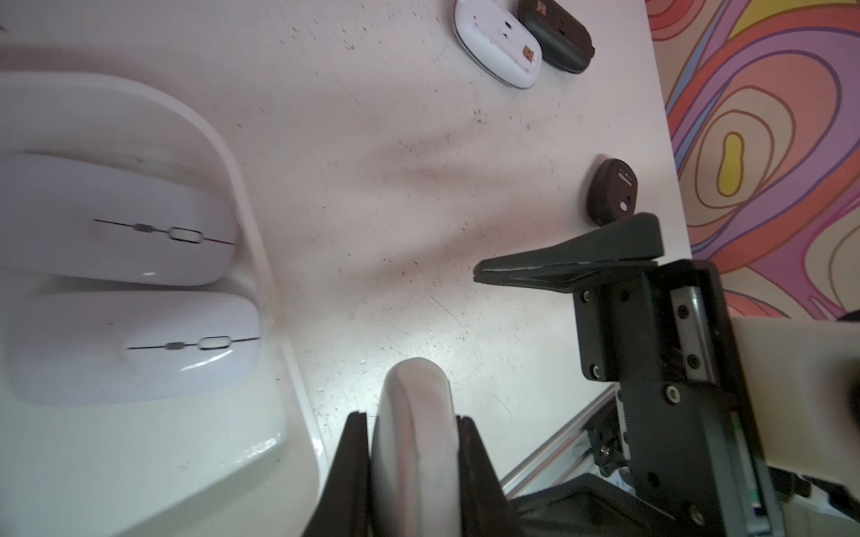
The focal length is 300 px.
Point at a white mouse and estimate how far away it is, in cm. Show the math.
Pixel: (91, 220)
Endpoints: (106, 279), (122, 170)
Apparent size = √((122 - 106)² + (279 - 170)²) = 110 px
True size ≈ 5.6 cm
Distance = focal length · true size / apparent size = 300 · 5.6 / 110 = 15.3 cm
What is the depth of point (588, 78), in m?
0.394
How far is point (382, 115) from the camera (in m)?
0.260
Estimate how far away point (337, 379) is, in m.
0.235
